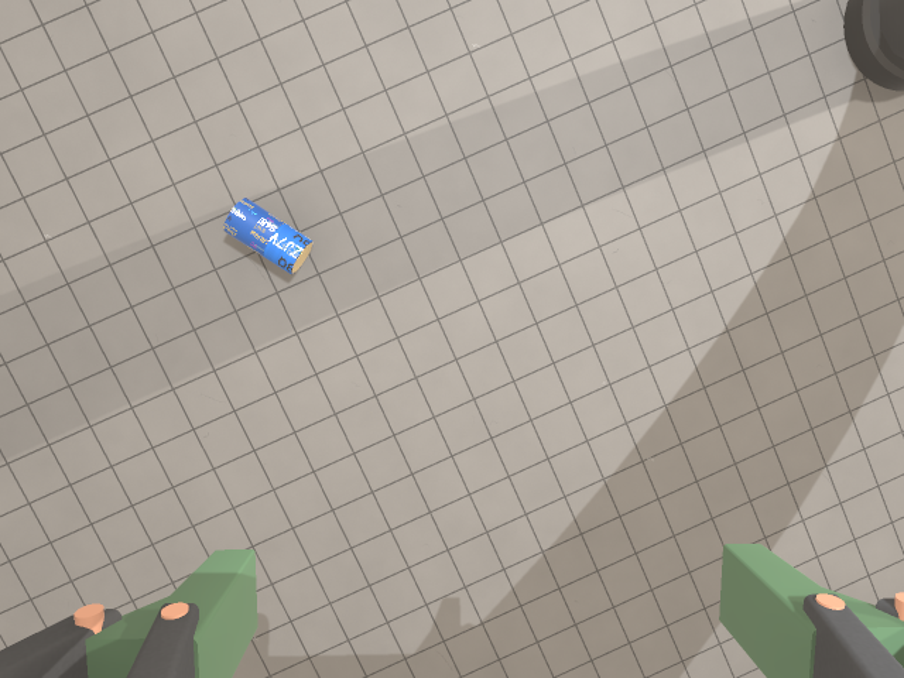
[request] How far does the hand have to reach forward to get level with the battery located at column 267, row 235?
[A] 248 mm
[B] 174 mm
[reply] [A] 248 mm
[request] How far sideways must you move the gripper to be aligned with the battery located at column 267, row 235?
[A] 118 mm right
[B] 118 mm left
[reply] [B] 118 mm left
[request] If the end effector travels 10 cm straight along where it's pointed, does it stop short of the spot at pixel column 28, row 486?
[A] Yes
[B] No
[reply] [A] Yes
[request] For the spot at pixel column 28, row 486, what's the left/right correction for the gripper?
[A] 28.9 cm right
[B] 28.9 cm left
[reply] [B] 28.9 cm left
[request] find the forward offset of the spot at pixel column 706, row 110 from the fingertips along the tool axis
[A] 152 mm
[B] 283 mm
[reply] [B] 283 mm
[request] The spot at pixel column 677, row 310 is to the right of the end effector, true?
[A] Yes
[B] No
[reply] [A] Yes
